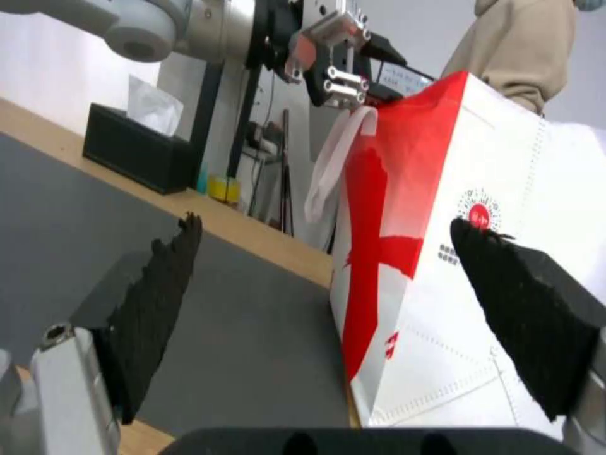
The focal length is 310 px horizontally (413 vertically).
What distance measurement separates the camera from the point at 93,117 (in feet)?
2.271

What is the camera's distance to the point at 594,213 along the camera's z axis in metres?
0.281

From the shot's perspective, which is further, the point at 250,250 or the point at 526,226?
the point at 250,250

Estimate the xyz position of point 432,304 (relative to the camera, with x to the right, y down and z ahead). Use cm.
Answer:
(12.8, 5.9, 30.2)

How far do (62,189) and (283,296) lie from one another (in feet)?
1.219

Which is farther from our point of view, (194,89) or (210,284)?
(194,89)

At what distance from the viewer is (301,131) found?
2903 mm

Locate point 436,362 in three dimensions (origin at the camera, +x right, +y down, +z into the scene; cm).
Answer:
(13.5, 10.4, 30.8)

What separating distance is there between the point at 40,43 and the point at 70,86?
4.22 inches

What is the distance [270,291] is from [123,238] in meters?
0.230

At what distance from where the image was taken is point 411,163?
305 mm

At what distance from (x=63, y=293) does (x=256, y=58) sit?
11.09 inches

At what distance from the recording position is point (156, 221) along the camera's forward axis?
541mm

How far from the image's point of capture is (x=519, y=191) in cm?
29.1

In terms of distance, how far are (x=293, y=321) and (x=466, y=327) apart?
9.67 inches

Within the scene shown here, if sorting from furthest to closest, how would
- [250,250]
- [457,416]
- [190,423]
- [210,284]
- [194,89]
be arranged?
1. [194,89]
2. [250,250]
3. [210,284]
4. [457,416]
5. [190,423]

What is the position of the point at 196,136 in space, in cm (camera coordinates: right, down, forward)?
(-36.5, -22.9, 104.7)

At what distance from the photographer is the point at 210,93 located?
1010 mm

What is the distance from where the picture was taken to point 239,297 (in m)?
0.455

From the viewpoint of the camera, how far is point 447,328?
0.999 feet

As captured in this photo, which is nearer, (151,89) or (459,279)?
(459,279)

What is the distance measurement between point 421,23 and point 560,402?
3.258 meters

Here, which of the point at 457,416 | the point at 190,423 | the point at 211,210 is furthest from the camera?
the point at 211,210
